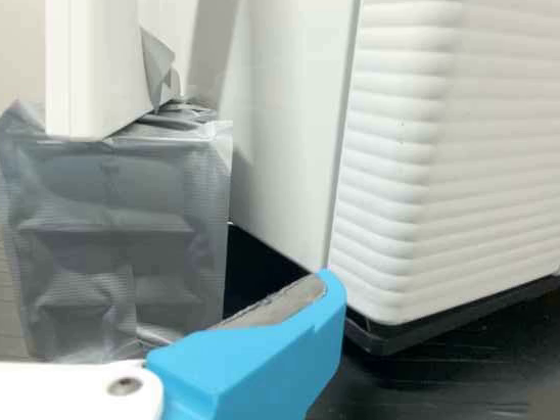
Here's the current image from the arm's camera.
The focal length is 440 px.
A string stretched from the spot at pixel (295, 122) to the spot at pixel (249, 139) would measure 43 mm.
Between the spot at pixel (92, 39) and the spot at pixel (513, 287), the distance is 224 mm.
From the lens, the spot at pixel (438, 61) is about 152 mm away.
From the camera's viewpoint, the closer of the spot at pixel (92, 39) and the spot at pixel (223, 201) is the spot at pixel (92, 39).
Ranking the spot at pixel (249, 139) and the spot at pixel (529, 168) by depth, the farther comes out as the spot at pixel (249, 139).
